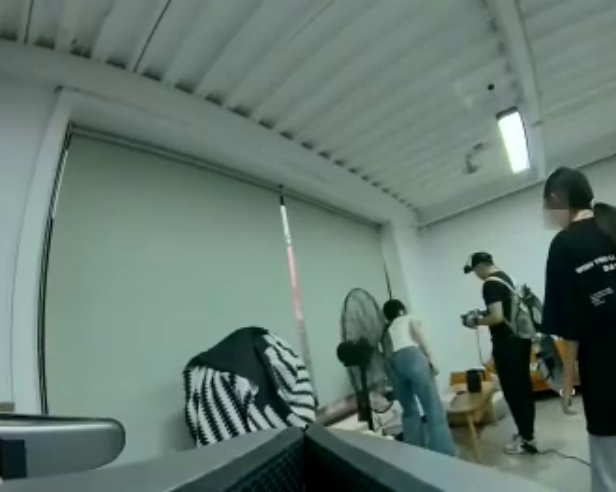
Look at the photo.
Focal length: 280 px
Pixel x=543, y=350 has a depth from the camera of 1.50 m.
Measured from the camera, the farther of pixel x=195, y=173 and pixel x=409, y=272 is pixel x=409, y=272.
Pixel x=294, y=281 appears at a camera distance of 2.32 m.
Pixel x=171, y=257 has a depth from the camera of 1.64 m.
